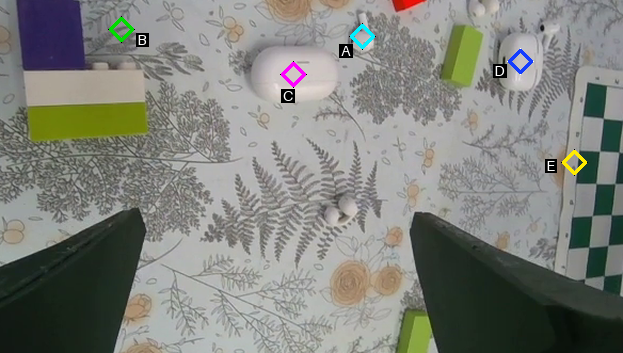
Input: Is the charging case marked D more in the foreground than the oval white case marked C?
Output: no
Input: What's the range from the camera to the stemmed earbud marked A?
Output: roughly 35.8 cm
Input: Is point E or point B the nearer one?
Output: point B
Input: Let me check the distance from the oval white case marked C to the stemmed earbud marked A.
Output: roughly 7.4 cm
